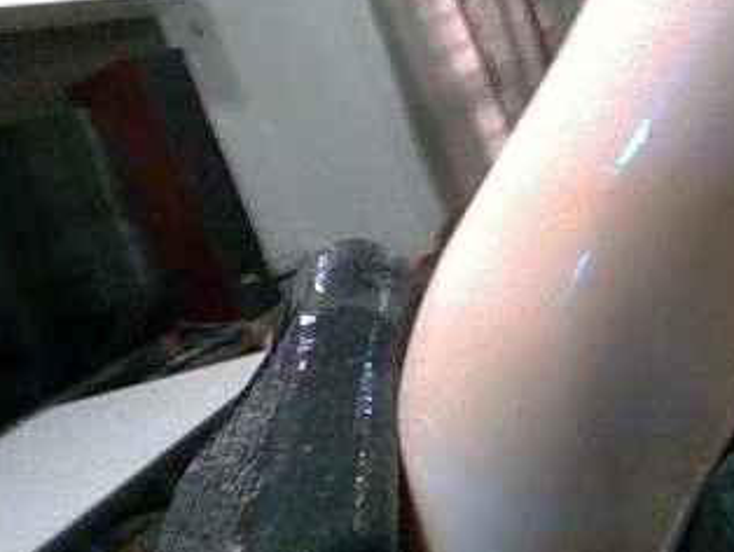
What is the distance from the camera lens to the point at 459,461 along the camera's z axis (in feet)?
0.205

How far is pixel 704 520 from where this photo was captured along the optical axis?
0.061m

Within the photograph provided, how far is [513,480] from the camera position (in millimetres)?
61

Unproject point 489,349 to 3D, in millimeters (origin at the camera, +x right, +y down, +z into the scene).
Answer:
(8, 5, 61)

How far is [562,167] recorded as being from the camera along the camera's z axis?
5.9 centimetres

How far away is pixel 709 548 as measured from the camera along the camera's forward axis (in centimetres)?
6.1

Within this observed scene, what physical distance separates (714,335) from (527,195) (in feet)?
0.048

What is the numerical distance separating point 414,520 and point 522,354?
0.56 inches

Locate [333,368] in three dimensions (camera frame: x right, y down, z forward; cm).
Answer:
(-0.2, 0.7, 6.9)

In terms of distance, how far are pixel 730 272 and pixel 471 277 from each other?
0.65 inches

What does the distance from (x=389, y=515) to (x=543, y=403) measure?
12 mm

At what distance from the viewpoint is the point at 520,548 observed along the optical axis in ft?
0.201

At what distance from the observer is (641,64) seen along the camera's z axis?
57mm

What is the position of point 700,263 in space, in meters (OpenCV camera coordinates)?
(0.020, -0.001, 0.056)

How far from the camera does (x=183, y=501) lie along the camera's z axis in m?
0.063

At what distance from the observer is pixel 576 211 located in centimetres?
5.8

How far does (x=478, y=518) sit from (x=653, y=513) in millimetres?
11
